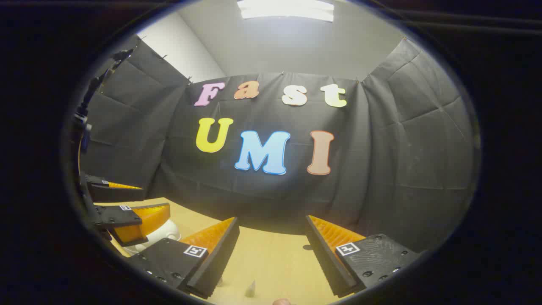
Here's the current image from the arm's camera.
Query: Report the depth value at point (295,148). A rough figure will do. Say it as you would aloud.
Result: seventy-seven centimetres
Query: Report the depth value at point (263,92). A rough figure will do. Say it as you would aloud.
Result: ninety-two centimetres
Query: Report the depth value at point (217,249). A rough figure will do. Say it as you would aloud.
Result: seven centimetres
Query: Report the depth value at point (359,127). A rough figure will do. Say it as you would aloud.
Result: seventy-one centimetres
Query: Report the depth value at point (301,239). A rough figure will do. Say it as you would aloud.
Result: fifty-three centimetres
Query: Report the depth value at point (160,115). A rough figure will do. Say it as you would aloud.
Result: ninety-two centimetres
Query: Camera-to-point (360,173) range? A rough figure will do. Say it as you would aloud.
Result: sixty-six centimetres
